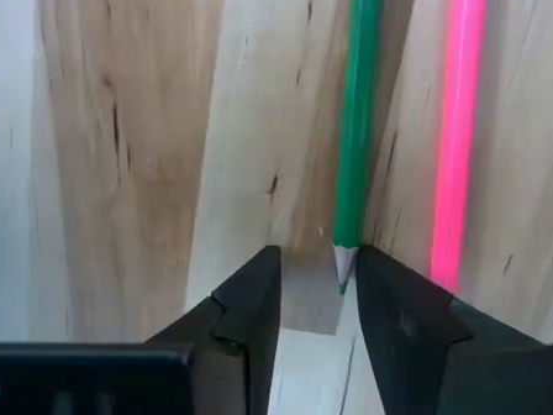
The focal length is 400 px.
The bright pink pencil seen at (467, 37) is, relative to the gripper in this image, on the right.
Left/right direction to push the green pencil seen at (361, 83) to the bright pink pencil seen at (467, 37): right.
